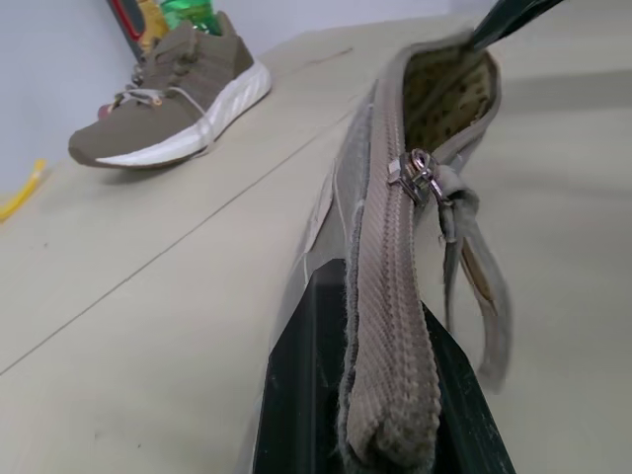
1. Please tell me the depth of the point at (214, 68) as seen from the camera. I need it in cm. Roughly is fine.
Roughly 44 centimetres from the viewpoint.
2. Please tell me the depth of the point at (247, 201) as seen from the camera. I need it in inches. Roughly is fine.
Close to 12 inches.
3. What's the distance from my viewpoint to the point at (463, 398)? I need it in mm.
That's 60 millimetres.
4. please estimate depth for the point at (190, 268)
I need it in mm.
Roughly 250 millimetres from the viewpoint.
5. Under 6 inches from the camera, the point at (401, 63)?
Yes
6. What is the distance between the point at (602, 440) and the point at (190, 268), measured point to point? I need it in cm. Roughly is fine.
My estimate is 22 centimetres.
